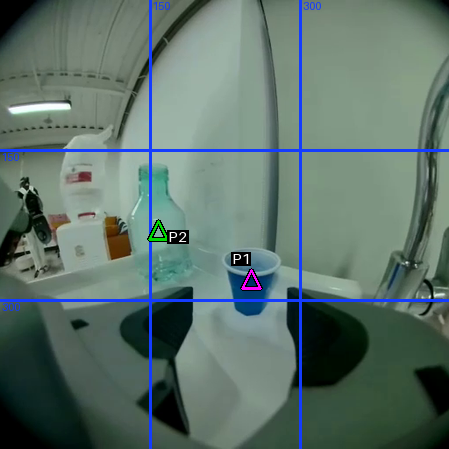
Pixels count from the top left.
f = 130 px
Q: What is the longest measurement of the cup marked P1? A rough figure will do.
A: 0.09 m
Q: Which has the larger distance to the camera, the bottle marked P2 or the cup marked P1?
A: The bottle
